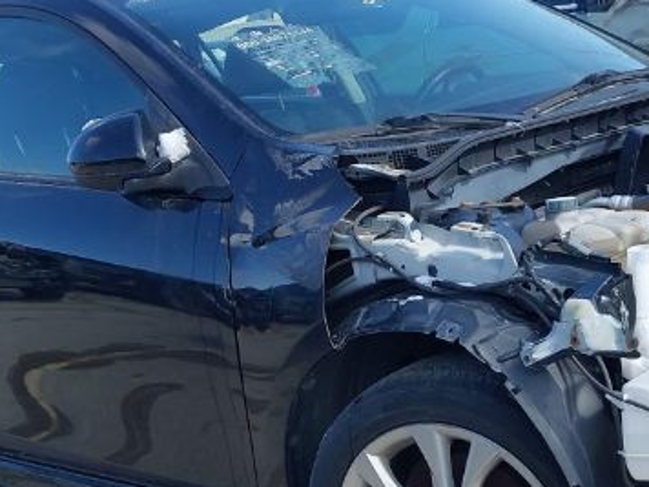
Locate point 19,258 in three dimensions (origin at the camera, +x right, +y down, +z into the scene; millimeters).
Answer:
(-918, 51, 3958)

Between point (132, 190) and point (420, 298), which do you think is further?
point (132, 190)

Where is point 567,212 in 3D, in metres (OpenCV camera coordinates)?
(0.59, -0.08, 3.02)

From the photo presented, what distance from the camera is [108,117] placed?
141 inches

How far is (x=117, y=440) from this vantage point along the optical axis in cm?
383

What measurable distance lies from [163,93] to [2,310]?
37.9 inches

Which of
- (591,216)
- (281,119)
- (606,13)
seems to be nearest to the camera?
(591,216)

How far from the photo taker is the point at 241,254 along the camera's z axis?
3322mm

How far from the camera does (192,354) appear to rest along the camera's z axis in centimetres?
347

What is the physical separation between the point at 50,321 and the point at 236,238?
33.6 inches

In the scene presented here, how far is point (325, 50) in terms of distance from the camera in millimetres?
3886

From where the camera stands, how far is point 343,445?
3.10 meters

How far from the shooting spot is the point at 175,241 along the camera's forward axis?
3483 millimetres

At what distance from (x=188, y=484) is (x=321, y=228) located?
95 centimetres

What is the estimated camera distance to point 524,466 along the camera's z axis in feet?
9.15

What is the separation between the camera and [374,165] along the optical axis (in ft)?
10.6

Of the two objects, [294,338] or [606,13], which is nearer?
[294,338]

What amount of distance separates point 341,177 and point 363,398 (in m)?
0.56

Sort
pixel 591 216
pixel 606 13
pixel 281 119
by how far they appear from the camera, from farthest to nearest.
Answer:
pixel 606 13 → pixel 281 119 → pixel 591 216

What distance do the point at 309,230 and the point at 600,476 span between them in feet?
3.22

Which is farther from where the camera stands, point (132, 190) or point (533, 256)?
point (132, 190)

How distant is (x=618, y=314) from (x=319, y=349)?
800mm

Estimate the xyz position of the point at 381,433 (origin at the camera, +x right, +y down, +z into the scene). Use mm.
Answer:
(137, 457, 3025)
